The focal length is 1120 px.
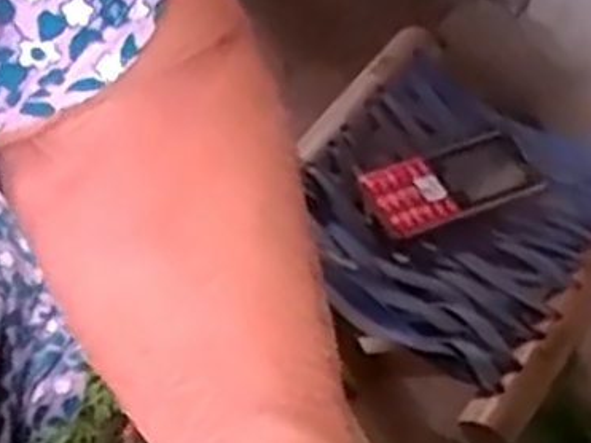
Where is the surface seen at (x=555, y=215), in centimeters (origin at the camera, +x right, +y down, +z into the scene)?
(17.3, -0.4, 75.6)

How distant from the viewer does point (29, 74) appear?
283mm

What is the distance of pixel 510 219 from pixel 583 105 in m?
0.435

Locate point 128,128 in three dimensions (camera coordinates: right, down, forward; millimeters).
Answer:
(-45, -25, 301)

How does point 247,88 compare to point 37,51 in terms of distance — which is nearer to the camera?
point 37,51

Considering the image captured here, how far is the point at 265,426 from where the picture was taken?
259 mm

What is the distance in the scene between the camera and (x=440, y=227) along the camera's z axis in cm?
76.1

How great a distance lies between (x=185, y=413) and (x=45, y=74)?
0.093 m

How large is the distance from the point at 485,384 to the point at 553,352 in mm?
48

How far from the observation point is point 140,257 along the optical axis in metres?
0.287

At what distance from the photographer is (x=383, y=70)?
79.7 cm

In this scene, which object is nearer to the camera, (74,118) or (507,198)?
(74,118)

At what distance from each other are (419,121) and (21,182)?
49.8cm

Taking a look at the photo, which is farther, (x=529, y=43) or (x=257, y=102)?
(x=529, y=43)

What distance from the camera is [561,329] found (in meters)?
0.684

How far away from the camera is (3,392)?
0.363 meters

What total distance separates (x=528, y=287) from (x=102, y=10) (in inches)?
18.66

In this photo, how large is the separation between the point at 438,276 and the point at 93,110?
0.438 m

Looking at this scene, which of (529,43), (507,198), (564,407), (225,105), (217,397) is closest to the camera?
(217,397)

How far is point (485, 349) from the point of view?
26.51 inches

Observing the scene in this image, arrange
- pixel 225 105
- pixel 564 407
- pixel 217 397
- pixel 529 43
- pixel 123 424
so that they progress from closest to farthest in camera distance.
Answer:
1. pixel 217 397
2. pixel 225 105
3. pixel 123 424
4. pixel 564 407
5. pixel 529 43

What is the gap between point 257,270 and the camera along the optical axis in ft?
0.949

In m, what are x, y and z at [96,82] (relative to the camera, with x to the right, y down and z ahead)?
(-0.053, -0.037, 0.297)
